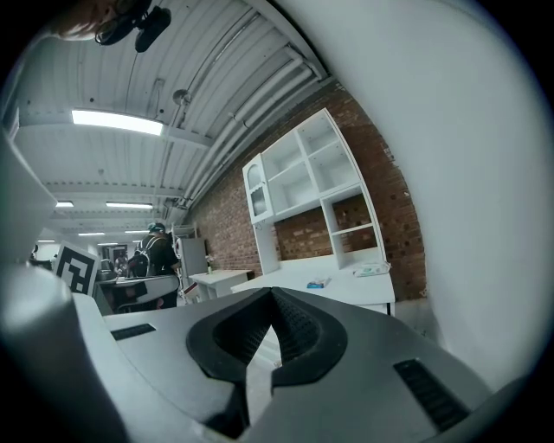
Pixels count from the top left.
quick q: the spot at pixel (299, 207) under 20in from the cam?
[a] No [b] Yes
a
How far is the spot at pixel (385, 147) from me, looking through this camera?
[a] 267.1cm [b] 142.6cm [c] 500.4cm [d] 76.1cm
d
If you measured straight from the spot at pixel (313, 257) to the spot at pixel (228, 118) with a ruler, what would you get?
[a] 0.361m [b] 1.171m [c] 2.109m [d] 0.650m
c
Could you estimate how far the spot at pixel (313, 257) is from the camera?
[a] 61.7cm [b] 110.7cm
b
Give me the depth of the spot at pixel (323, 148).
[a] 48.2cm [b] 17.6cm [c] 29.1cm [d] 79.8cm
d
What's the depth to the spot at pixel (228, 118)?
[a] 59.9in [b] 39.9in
a
